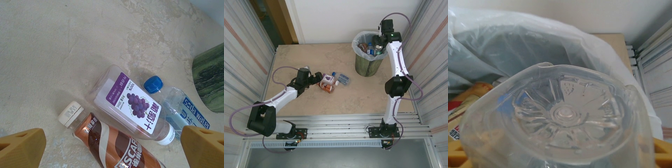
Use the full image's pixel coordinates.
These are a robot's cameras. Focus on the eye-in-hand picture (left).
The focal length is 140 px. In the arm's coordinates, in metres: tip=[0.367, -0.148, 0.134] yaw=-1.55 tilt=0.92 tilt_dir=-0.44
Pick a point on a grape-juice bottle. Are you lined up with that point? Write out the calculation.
Grape-juice bottle: pixel (133, 105)
Where the gripper would land if lowered straight down: (75, 132)
Offset right in the picture ≈ 0.081 m
Offset up in the picture ≈ 0.038 m
Picture right, in the arm's axes = (cos(yaw), sin(yaw)) = (cos(-1.55), sin(-1.55)) = (0.021, -1.000)
Picture up, in the arm's axes = (-sin(yaw), cos(yaw)) = (1.000, 0.021)
Move = offset right × picture right + offset up × picture up = 0.081 × (0.021, -1.000) + 0.038 × (1.000, 0.021) = (0.040, -0.080) m
Target = tip + move = (0.367, -0.148) + (0.040, -0.080) = (0.407, -0.228) m
Length of the move = √(0.040² + (-0.080)²) = 0.089 m
Lined up (within 0.02 m)? 0.089 ≥ 0.02, so no
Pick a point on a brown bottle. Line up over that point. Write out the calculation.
Brown bottle: pixel (112, 143)
Where the gripper would land if lowered straight down: (75, 132)
Offset right in the picture ≈ 0.042 m
Offset up in the picture ≈ -0.014 m
Picture right, in the arm's axes = (cos(yaw), sin(yaw)) = (cos(-1.55), sin(-1.55)) = (0.021, -1.000)
Picture up, in the arm's axes = (-sin(yaw), cos(yaw)) = (1.000, 0.021)
Move = offset right × picture right + offset up × picture up = 0.042 × (0.021, -1.000) + (-0.014) × (1.000, 0.021) = (-0.013, -0.042) m
Target = tip + move = (0.367, -0.148) + (-0.013, -0.042) = (0.354, -0.190) m
Length of the move = √((-0.013)² + (-0.042)²) = 0.044 m
Lined up to begin with (within 0.02 m)? 0.044 ≥ 0.02, so no
